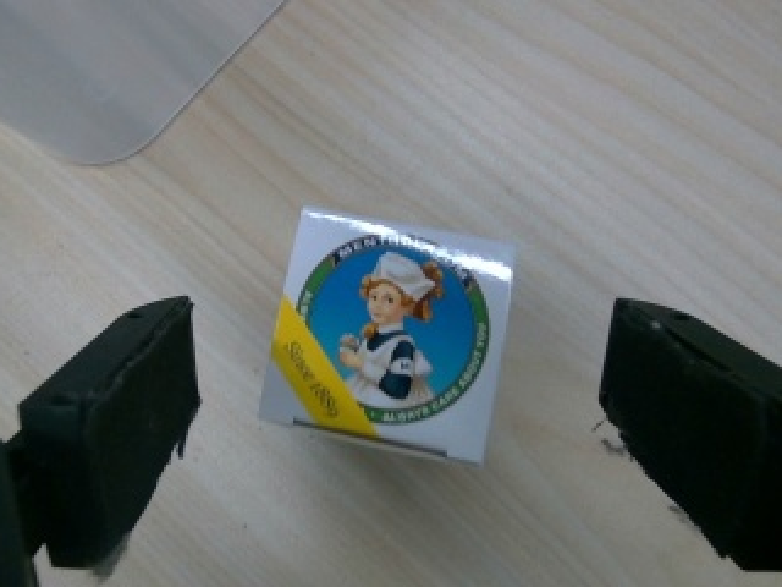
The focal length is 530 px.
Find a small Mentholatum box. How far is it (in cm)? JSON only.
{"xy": [384, 365], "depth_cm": 12.5}
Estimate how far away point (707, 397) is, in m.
0.072
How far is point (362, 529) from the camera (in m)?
0.161
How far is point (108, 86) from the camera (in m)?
0.182
